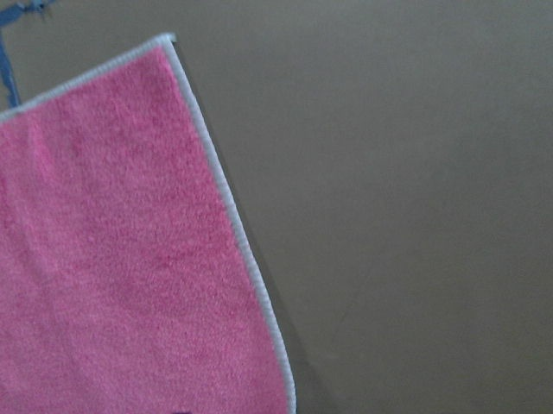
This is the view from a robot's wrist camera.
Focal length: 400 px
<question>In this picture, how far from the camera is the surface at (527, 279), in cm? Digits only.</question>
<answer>20.0</answer>
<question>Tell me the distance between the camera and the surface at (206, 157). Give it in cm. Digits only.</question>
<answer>22.5</answer>
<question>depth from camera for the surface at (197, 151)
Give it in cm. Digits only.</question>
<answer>22.6</answer>
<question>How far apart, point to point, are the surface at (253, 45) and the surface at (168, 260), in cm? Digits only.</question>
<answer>13.1</answer>
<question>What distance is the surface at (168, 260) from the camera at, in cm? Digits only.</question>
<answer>23.1</answer>
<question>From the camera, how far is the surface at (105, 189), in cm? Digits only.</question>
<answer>23.7</answer>
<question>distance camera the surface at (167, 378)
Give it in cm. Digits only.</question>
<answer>23.5</answer>
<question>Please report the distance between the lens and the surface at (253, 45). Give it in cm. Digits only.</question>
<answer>22.0</answer>
